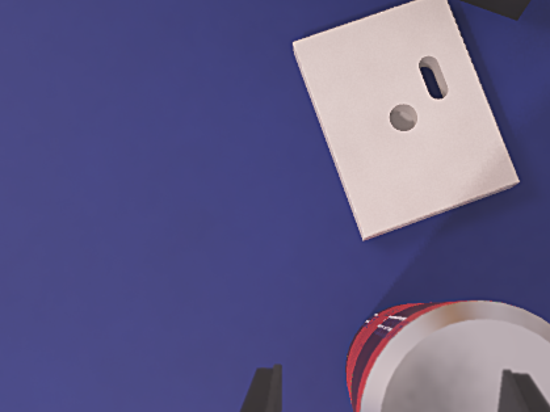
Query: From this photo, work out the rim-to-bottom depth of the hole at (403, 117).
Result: 0.4 in.
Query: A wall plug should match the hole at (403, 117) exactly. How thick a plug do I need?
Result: 0.5 in.
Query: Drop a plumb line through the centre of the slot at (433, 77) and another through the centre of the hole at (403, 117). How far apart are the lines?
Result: 0.8 in.
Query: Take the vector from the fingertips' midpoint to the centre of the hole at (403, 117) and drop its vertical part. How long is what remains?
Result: 3.7 in.
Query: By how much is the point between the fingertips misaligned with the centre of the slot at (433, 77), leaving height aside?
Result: 4.5 in.
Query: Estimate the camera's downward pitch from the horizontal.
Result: 80°.
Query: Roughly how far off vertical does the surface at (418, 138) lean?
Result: 90°.
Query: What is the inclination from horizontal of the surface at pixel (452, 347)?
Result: 0°.
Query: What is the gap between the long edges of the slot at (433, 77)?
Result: 0.3 in.
